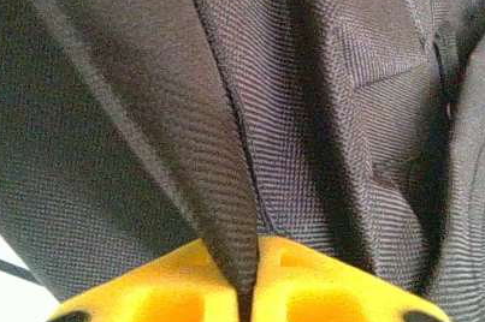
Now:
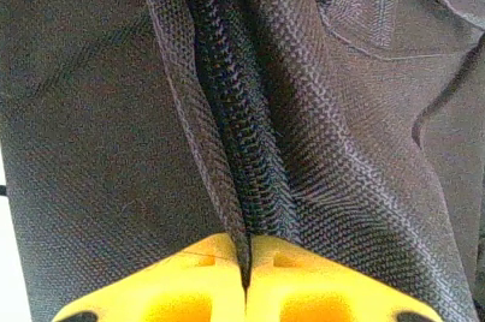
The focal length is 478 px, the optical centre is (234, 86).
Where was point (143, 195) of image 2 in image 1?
hidden
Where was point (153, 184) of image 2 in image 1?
hidden
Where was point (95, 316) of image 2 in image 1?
on the gripper
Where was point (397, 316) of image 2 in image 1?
on the gripper
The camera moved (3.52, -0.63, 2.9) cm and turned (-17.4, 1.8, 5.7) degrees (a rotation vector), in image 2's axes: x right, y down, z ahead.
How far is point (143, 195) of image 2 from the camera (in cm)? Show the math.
In image 1: hidden, so can't triangulate
Depth by eye ≈ 13.7 cm
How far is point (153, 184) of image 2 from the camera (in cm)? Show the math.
In image 1: hidden, so can't triangulate
Depth by eye ≈ 13.7 cm
